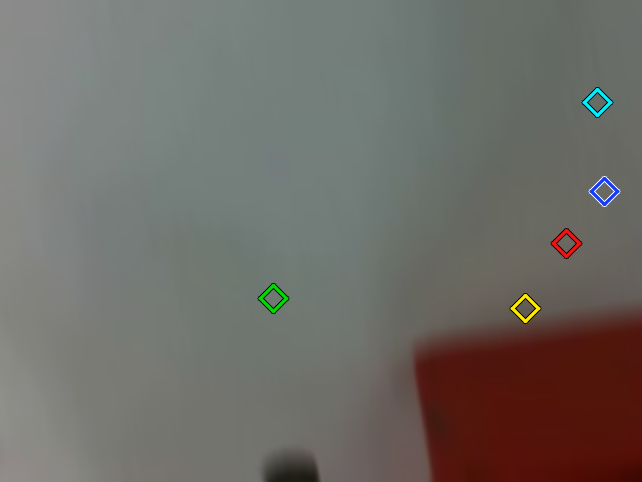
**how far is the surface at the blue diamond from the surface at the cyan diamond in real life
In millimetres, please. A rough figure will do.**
13 mm

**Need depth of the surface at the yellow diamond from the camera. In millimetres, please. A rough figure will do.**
138 mm

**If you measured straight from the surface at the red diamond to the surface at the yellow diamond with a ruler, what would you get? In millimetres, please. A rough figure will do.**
11 mm

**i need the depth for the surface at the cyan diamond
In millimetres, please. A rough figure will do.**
133 mm

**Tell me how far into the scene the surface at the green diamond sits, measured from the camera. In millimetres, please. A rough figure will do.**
140 mm

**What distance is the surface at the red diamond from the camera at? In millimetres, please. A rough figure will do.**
136 mm

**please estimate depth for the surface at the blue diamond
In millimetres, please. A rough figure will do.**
135 mm

